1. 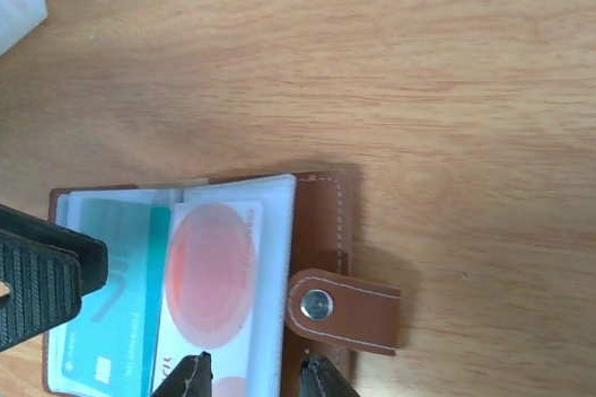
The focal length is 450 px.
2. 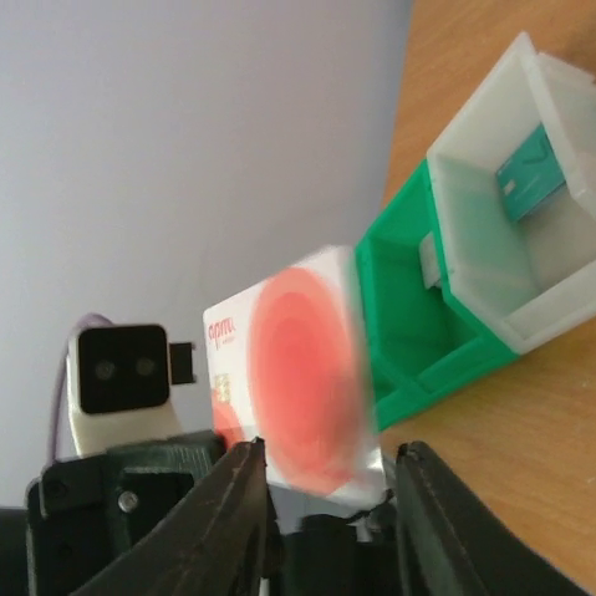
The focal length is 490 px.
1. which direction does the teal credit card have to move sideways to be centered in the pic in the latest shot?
Left
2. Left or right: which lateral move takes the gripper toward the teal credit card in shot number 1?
Left
